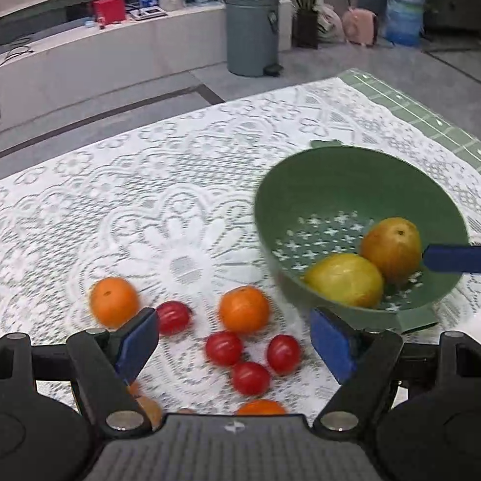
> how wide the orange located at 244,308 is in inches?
The orange located at 244,308 is approximately 1.7 inches in width.
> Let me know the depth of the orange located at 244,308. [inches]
The orange located at 244,308 has a depth from the camera of 11.5 inches.
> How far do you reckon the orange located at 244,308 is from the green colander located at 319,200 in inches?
The orange located at 244,308 and the green colander located at 319,200 sit about 6.4 inches from each other.
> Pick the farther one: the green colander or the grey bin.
In this photo, of the green colander and the grey bin, the more distant one is the grey bin.
